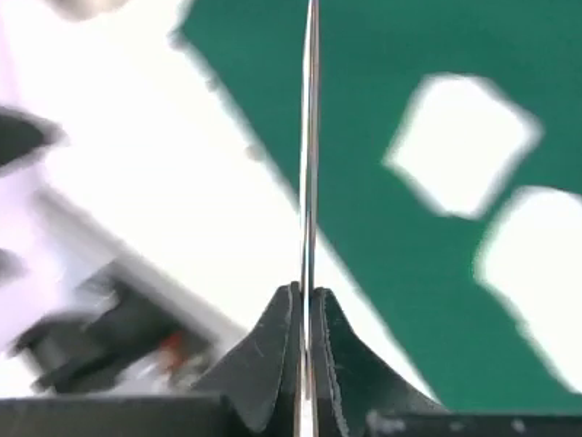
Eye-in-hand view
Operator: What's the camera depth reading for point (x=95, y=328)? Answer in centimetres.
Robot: Looks like 60.5 cm.
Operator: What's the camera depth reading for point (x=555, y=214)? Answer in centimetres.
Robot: Looks like 28.3 cm.
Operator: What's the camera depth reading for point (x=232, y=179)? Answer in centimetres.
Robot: Looks like 48.1 cm.
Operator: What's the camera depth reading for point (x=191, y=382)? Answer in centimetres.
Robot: Looks like 65.0 cm.
